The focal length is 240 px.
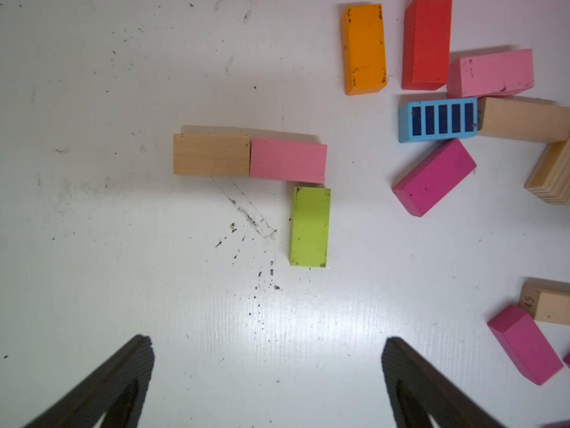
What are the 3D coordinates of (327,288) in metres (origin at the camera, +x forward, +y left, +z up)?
(0.211, -0.036, -0.061)

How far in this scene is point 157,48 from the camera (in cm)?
18.3

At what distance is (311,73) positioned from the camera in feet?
0.65

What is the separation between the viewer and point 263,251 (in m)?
0.20

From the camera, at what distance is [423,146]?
0.21 metres

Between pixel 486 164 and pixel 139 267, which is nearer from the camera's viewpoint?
pixel 139 267

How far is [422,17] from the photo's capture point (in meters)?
0.19

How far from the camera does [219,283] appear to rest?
0.659 feet

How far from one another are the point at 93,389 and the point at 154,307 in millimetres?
150

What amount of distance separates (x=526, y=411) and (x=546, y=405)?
0.064 ft

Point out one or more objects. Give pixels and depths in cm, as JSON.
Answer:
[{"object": "light pink block", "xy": [288, 160], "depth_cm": 18.6}, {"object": "plain wood block", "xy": [211, 155], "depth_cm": 18.0}, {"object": "lime green block", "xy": [310, 227], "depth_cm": 19.1}]

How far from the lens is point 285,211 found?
0.664ft

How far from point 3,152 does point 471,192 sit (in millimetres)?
391

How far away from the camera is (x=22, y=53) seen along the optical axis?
17.3cm

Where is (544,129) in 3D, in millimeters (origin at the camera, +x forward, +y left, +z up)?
(207, -209, 64)

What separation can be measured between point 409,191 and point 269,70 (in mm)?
146

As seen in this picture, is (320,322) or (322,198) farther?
(320,322)

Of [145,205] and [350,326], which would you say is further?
[350,326]
